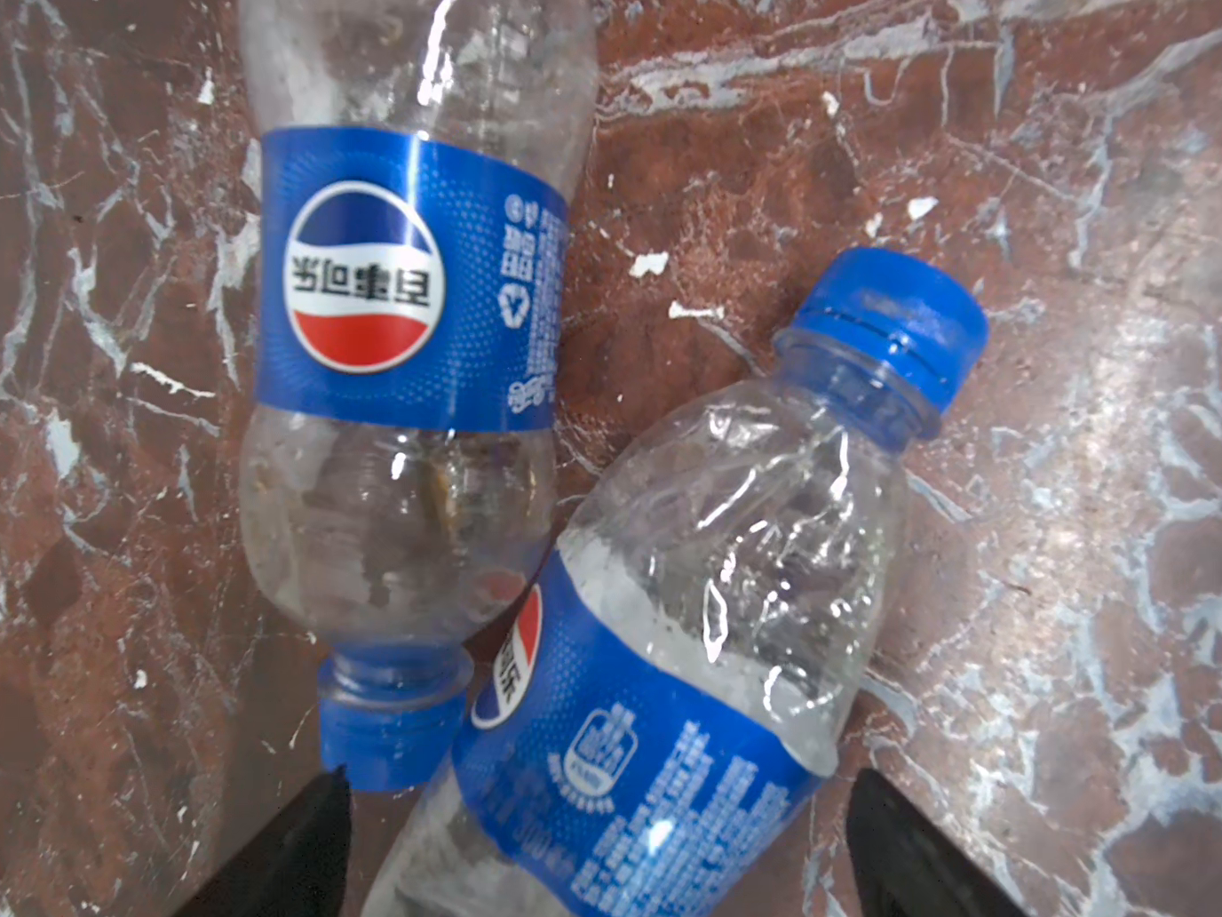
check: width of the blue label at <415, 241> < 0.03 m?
No
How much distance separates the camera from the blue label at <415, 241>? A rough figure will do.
Around 9 cm
